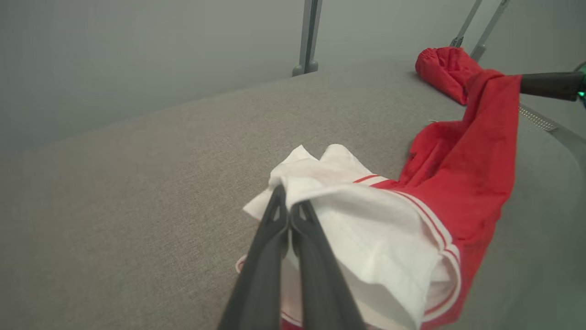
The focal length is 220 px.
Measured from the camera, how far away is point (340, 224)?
0.348 ft

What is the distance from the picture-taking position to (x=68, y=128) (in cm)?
53.2

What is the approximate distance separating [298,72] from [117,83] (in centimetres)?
53.2

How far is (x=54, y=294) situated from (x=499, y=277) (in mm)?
423

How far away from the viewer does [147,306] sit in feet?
0.578

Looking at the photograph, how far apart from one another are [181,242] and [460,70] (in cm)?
56.4

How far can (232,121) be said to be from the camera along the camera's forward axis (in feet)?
1.105

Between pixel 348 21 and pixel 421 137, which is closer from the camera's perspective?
pixel 421 137

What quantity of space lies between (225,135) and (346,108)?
0.201 m

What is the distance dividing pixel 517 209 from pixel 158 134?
0.493 meters

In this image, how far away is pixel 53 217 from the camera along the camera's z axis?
8.67 inches

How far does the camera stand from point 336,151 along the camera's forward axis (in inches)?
10.89

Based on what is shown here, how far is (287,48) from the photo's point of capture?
713 millimetres

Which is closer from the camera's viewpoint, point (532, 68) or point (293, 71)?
point (293, 71)

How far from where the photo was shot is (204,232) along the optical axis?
21.8 cm

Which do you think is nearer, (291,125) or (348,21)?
(291,125)

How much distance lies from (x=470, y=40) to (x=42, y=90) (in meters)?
1.700

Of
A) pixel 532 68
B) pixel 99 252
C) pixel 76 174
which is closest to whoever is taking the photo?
pixel 99 252

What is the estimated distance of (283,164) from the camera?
27.0 centimetres

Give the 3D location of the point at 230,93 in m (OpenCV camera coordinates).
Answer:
(-0.111, -0.144, 0.400)

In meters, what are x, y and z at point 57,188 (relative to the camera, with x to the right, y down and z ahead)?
(-0.266, 0.016, 0.244)

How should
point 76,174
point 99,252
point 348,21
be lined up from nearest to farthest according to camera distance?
point 99,252, point 76,174, point 348,21

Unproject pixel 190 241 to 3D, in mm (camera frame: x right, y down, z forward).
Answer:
(-96, 63, 212)
